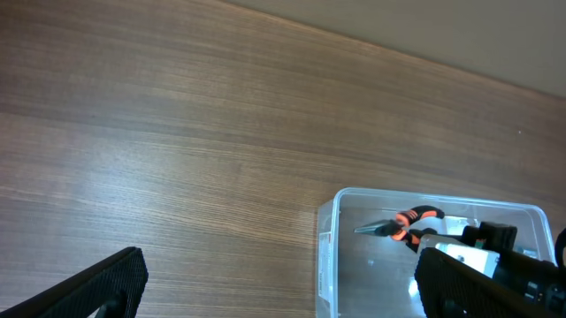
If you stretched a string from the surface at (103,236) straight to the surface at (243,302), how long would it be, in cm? about 20 cm
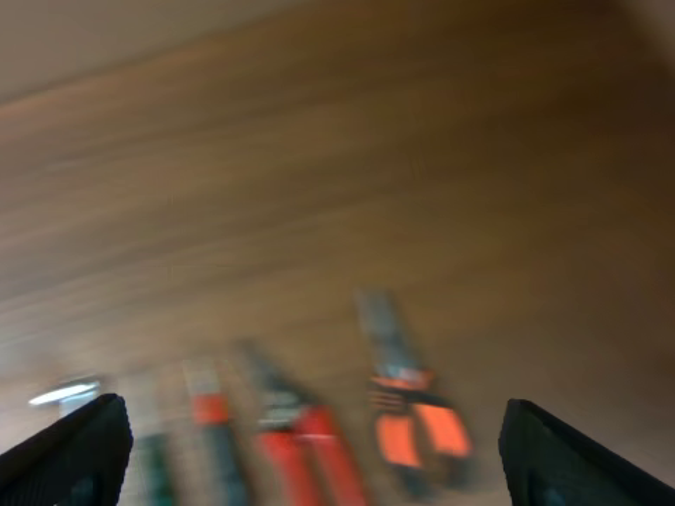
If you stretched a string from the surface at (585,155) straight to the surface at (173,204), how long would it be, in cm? about 39 cm
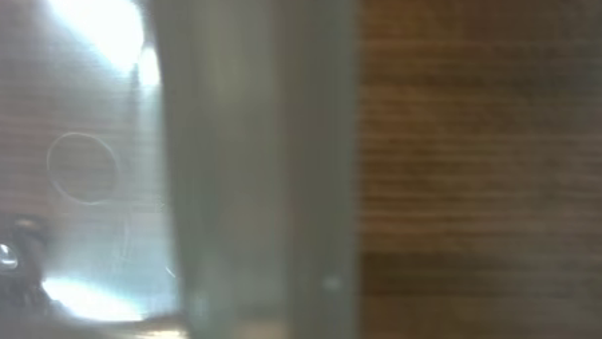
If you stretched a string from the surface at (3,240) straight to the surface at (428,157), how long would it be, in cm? about 13 cm
